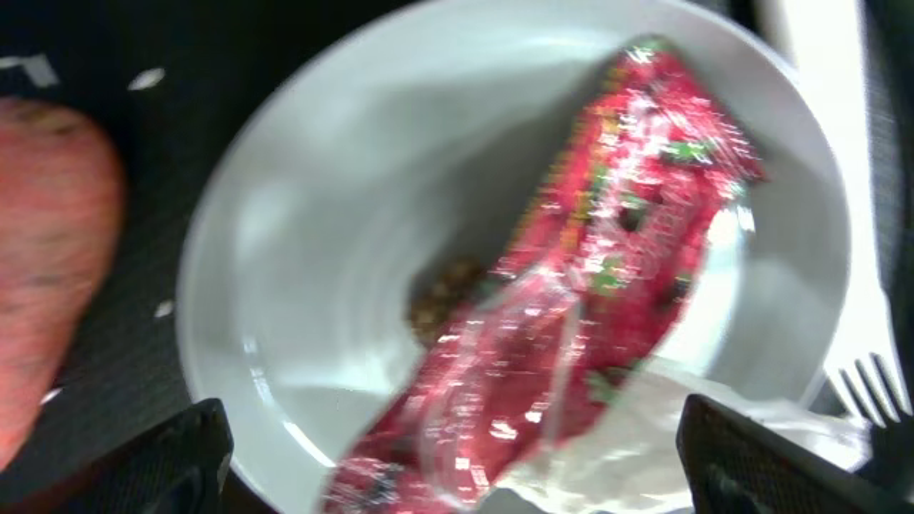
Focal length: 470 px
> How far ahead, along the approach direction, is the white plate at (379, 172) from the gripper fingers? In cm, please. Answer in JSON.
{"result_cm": 5.0}
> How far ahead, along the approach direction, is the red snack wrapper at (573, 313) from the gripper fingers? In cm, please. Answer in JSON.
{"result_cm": 3.0}
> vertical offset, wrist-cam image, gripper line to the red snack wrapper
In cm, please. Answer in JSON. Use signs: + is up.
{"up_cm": 0.7}
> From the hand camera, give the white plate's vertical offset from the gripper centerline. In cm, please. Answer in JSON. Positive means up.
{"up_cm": 3.8}
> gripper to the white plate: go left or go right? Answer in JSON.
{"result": "left"}
